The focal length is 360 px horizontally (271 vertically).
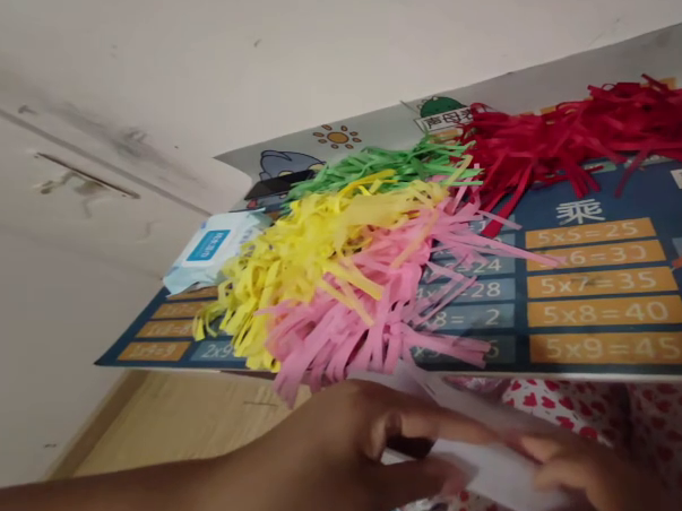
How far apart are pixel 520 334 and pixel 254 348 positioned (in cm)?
32.6

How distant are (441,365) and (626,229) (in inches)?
10.35

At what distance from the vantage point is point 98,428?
206.9 centimetres

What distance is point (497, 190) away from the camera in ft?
1.466

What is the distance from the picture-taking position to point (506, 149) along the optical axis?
432mm

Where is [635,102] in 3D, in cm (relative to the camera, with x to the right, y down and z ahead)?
(35.8, -25.2, 32.7)

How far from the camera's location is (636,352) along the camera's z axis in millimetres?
257

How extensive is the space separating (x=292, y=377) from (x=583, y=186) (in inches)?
17.41

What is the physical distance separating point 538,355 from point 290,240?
1.352ft

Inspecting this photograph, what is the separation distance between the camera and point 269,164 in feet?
2.791

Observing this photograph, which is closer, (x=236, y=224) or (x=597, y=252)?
(x=597, y=252)

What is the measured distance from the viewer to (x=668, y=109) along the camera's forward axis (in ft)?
1.059

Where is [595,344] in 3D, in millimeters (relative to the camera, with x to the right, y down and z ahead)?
(213, 107, 280)

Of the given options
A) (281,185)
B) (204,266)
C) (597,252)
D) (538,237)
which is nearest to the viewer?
(597,252)

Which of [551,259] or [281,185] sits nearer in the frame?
[551,259]

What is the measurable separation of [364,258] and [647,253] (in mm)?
322

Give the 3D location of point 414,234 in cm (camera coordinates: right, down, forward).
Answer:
(9.0, -3.3, 45.7)

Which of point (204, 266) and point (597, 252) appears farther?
point (204, 266)

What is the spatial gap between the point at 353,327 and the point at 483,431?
9.33 inches

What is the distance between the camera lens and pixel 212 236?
0.732m

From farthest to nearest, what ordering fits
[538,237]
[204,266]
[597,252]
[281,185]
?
[281,185] > [204,266] > [538,237] > [597,252]

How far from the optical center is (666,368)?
23.8 cm

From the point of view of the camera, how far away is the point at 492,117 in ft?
1.634
